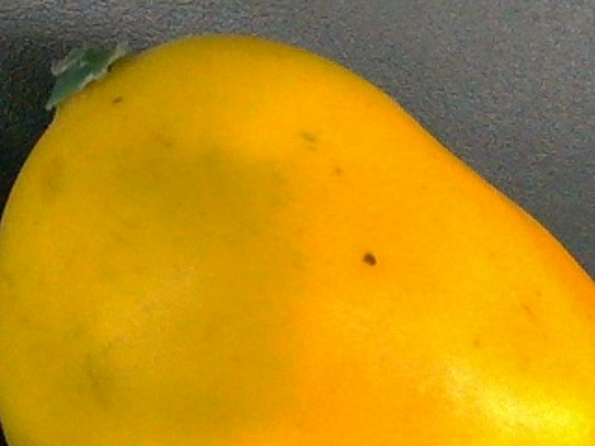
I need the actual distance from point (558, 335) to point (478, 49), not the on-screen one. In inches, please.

Around 2.3 inches.

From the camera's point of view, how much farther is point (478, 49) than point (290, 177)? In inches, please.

Around 1.9 inches.

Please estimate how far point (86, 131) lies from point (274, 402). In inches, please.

Around 1.2 inches.

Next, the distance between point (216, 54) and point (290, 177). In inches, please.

Around 0.7 inches.

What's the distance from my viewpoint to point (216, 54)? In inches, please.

Around 3.0 inches.

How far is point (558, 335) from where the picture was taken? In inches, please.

Around 2.9 inches.

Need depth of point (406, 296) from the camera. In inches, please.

Around 2.7 inches.

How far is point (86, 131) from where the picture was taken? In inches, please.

Around 2.9 inches.

